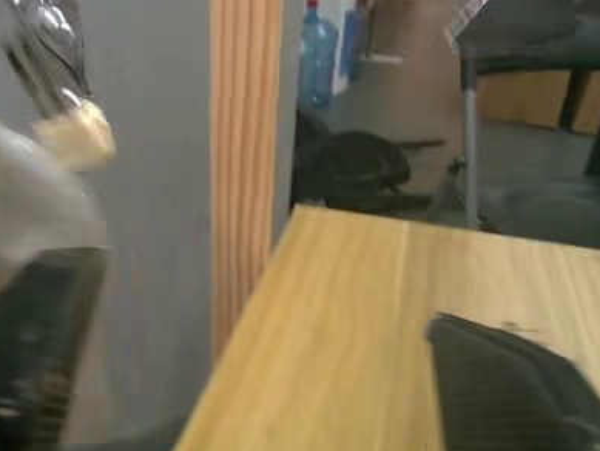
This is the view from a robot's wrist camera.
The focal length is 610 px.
Measured point to point, the surface at column 45, row 340 and the surface at column 276, row 328 are 38.1 centimeters apart.
Measured point to point, the surface at column 514, row 362 and the surface at column 417, row 289 are 39.5 centimeters apart.
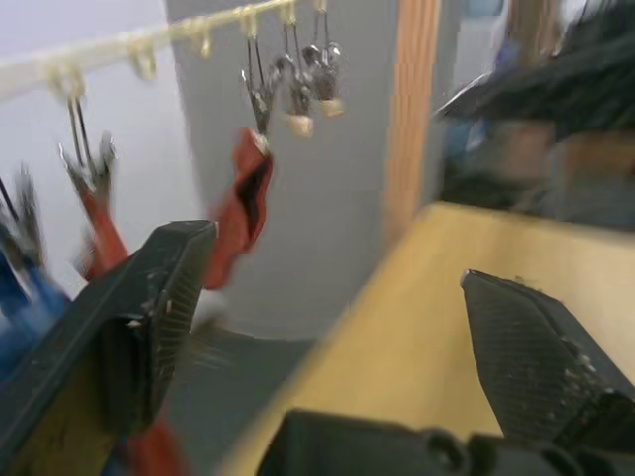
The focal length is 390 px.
Measured point to point, the surface at column 335, row 457 and the surface at column 130, row 385 are 3.9 centimeters apart.
Measured point to point, the surface at column 151, row 289 and the surface at column 154, row 297 are 0.2 centimeters apart.
